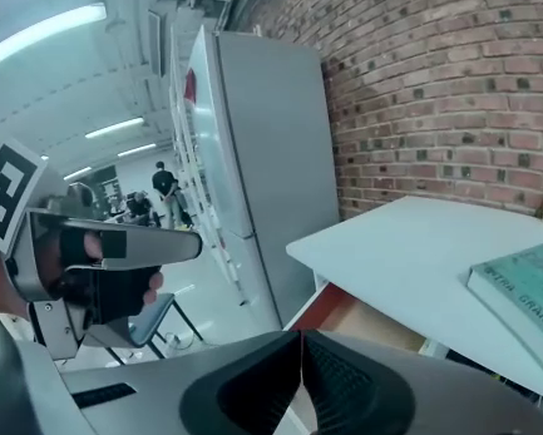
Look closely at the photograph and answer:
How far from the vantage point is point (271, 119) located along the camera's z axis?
2.377 ft

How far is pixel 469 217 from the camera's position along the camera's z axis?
1.171 feet

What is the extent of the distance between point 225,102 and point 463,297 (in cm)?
81.9

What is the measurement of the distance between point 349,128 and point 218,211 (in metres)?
0.79

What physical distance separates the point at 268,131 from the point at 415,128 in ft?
1.84

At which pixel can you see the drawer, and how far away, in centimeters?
[366,324], 39.4 centimeters

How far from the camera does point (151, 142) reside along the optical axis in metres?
4.60

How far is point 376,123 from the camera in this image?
692 mm

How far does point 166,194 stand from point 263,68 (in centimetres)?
341.1

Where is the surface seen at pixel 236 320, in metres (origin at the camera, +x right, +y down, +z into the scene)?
(-0.269, 0.721, 1.247)

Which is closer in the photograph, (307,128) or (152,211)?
(307,128)

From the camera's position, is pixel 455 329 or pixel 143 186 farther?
pixel 143 186

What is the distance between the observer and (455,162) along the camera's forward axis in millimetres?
452

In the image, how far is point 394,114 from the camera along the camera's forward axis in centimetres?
60.8

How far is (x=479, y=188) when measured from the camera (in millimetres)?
396

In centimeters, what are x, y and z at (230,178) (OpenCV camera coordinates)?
(-15.2, -14.2, 69.8)

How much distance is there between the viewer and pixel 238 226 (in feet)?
2.51

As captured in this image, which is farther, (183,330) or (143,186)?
(143,186)
